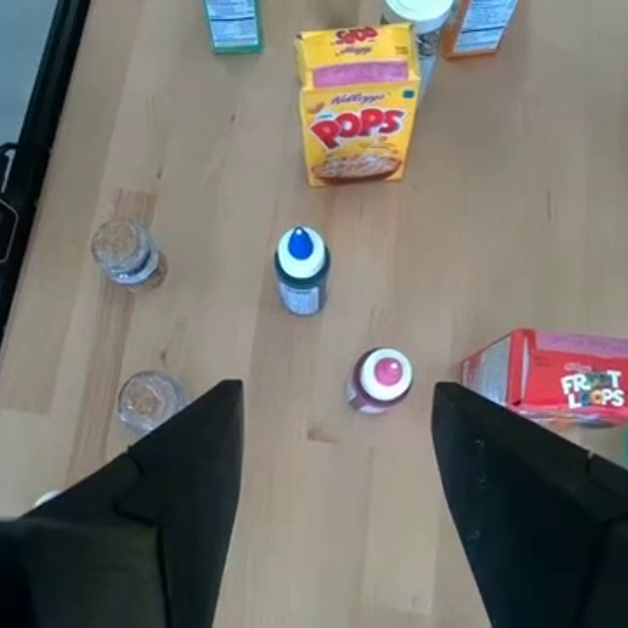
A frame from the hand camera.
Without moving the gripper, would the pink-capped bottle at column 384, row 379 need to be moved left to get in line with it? Yes.
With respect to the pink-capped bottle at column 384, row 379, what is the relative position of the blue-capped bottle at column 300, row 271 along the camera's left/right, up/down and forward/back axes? Left by 4.5 cm, up by 6.0 cm, forward by 2.4 cm.
